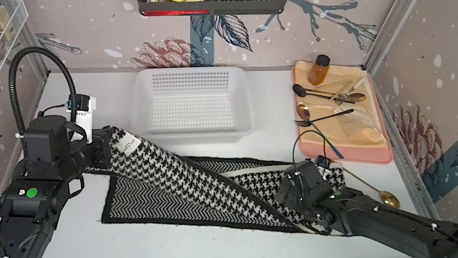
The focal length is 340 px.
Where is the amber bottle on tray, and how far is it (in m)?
(317, 72), 1.146 m
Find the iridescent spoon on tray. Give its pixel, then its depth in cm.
(353, 95), 113.3 cm
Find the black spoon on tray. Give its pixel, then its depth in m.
(298, 90), 1.150 m
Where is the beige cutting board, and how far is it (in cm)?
(343, 108), 111.3 cm
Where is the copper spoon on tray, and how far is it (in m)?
(302, 110), 1.081 m
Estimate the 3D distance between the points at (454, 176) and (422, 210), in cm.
12.2
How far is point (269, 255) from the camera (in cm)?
83.0
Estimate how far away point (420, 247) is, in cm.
47.9
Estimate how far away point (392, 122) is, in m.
1.141
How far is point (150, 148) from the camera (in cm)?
80.3
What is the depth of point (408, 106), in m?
1.062
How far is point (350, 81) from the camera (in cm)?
118.4
